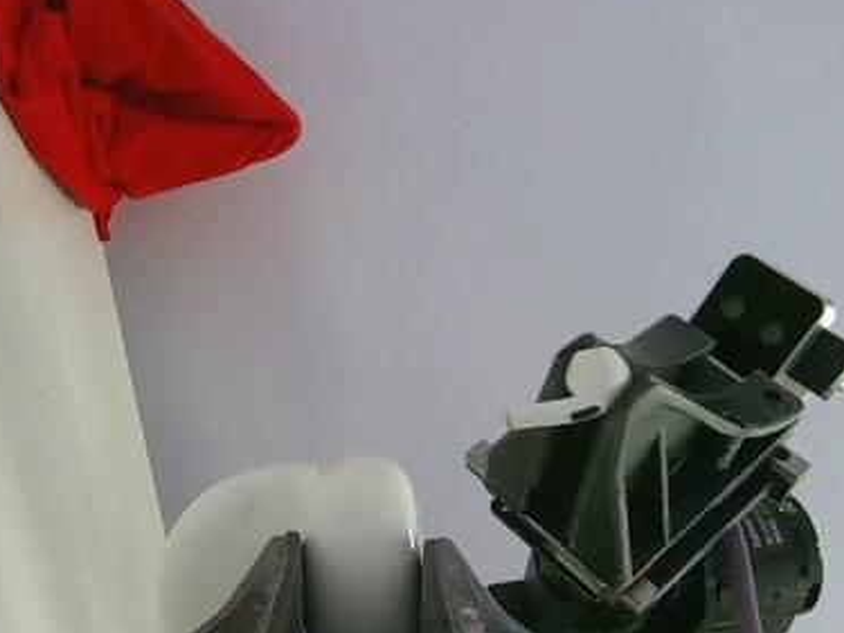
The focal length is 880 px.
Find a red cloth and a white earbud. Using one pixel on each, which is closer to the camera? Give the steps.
Red cloth: pixel (129, 100), depth: about 61.6 cm
White earbud: pixel (599, 372), depth: about 23.0 cm
Depths: 23.0 < 61.6
Closer: white earbud
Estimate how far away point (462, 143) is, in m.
0.78
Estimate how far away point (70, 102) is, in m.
0.57
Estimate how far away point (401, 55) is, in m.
0.76
